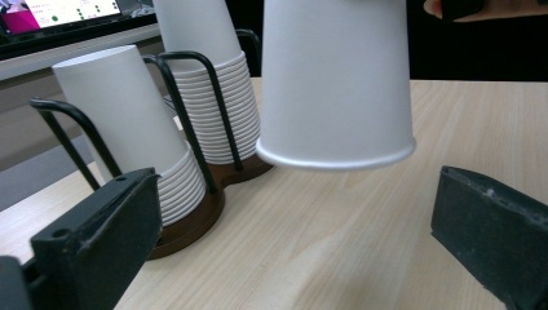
the spot at (229, 58) distance to camera (mm) ... 253
the spot at (200, 125) camera depth (mm) ... 273
the spot at (402, 45) depth (from camera) (mm) ... 115
estimated 3D distance, the spot at (402, 45) to the spot at (229, 58) (mm) ... 172
